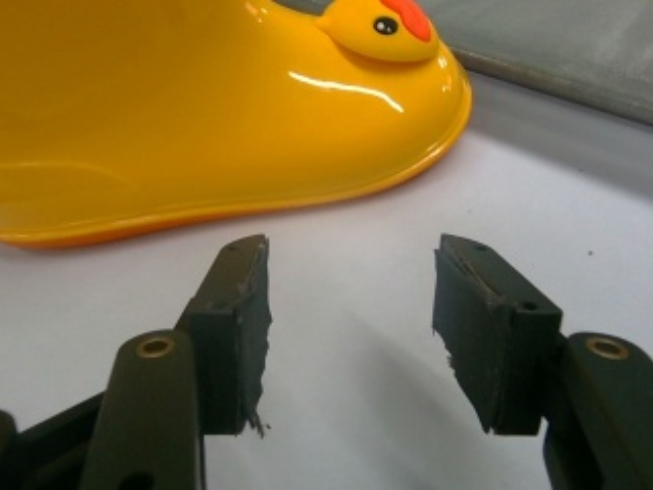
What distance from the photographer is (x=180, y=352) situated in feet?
0.216

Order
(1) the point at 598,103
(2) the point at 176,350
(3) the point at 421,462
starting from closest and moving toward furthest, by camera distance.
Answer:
(2) the point at 176,350 < (3) the point at 421,462 < (1) the point at 598,103

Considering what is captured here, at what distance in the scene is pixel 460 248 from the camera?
0.092 metres

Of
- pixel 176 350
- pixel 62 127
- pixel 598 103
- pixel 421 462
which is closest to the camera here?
pixel 176 350

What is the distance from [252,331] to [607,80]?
0.668ft

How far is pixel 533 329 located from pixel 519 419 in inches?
0.66

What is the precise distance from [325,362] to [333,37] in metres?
0.114

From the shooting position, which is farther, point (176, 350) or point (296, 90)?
point (296, 90)

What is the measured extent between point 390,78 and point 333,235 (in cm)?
6.1

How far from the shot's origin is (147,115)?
0.148 metres

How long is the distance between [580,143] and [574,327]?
3.41 inches

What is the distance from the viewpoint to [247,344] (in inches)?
3.02

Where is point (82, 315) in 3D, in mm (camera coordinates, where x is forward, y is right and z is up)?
(156, -88, -25)

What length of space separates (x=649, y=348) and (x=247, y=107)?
0.474ft

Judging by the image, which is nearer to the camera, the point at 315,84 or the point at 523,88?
the point at 315,84

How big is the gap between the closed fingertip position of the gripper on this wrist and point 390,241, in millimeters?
52

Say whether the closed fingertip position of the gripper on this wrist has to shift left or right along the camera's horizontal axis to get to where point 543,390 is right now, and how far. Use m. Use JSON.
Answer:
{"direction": "right", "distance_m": 0.029}

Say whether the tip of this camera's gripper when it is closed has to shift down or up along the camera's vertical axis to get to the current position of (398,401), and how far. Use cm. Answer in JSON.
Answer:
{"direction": "down", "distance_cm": 3.7}

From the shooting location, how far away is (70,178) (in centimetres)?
15.1

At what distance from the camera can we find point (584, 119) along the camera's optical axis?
190 millimetres

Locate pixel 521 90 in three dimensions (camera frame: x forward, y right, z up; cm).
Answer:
(20.8, 9.1, 7.2)

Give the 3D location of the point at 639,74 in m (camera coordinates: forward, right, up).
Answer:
(0.205, 0.143, 0.078)

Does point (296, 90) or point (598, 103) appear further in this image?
point (598, 103)

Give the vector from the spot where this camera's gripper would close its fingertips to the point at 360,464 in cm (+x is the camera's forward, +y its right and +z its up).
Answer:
(0.3, 0.3, -5.1)

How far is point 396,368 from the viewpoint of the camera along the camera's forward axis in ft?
0.431

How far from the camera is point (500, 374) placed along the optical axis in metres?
0.073

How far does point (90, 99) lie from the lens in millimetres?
140
